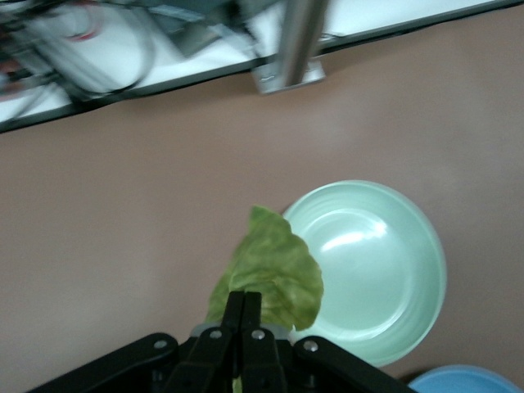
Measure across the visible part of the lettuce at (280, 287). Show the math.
Real size: about 5.3 cm
Opposite edges: (229, 263), (320, 307)
Apparent size = sqrt((320 - 229)^2 + (307 - 263)^2) = 101 px
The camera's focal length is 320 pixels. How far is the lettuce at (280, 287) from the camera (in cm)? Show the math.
Depth = focal length * real size / apparent size = 320 * 5.3 / 101 = 16.8 cm
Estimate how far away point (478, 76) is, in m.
0.444
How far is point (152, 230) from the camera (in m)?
0.361
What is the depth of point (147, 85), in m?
0.405
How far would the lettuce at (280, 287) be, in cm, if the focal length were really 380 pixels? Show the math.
Depth = focal length * real size / apparent size = 380 * 5.3 / 101 = 19.9 cm
